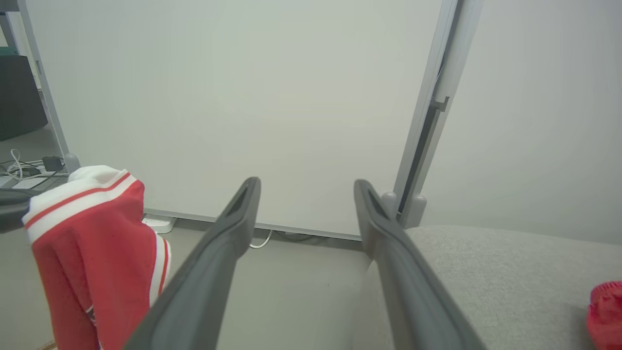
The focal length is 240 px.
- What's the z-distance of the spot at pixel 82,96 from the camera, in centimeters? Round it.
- Its depth is about 61 centimeters.
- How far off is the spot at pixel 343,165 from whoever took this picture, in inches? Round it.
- Roughly 25 inches.
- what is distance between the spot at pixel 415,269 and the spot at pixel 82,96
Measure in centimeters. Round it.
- Estimated: 87 centimeters.
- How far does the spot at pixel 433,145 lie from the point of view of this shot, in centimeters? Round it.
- Its depth is about 59 centimeters.
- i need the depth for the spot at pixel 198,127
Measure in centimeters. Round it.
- About 62 centimeters from the camera.
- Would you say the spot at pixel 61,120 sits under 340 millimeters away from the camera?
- nope
